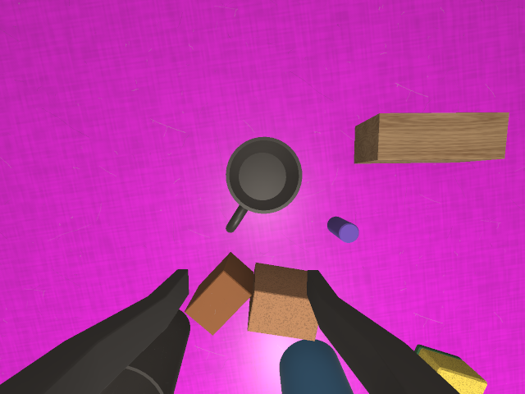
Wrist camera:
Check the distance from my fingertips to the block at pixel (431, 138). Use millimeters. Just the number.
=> 232
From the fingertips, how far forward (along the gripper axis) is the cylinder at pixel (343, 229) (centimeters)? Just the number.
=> 9.7
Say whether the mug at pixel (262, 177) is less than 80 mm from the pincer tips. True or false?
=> False.
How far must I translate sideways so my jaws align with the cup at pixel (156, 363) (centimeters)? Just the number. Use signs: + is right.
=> -9.2
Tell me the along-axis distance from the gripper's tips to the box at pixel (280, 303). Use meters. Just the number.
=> 0.069
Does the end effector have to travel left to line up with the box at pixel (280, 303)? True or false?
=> False.
